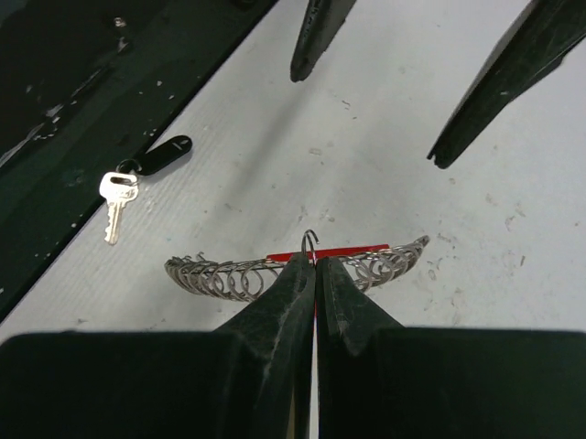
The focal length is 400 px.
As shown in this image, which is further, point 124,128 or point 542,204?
point 542,204

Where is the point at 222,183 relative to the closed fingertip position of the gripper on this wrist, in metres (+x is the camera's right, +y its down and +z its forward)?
(-0.065, -0.047, 0.175)

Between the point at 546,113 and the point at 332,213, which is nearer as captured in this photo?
the point at 332,213

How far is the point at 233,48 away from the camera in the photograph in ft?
1.177

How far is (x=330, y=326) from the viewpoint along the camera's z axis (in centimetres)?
8.5

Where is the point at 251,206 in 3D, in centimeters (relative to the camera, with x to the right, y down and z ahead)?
(-3.3, -1.1, 32.5)

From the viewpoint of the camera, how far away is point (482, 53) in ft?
1.463

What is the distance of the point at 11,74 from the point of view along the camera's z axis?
0.299 m

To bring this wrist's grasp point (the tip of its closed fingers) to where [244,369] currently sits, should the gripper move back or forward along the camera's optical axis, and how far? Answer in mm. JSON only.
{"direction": "back", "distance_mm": 105}

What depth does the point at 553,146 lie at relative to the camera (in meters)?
0.442

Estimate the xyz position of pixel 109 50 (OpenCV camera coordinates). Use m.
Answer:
(-0.144, -0.134, 0.323)

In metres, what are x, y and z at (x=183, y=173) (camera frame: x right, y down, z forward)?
(-0.085, -0.036, 0.317)

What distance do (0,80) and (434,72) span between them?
1.264 ft

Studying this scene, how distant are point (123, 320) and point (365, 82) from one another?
29.8 centimetres

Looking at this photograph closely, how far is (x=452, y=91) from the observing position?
0.419 meters

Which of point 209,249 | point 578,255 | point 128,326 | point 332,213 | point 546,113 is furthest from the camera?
point 546,113

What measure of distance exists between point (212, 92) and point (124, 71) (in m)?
0.069

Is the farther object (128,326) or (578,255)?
(578,255)

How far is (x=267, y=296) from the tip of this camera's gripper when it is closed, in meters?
0.050

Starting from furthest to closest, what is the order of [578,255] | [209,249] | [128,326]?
[578,255] → [209,249] → [128,326]

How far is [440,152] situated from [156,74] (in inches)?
10.58

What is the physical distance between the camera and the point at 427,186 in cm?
37.8

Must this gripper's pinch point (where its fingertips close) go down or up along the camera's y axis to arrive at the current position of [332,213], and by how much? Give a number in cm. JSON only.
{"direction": "up", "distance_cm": 2.3}

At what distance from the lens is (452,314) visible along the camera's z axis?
352 mm

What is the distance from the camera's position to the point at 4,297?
0.266 m

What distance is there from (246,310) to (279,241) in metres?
0.230

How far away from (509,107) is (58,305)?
474 mm
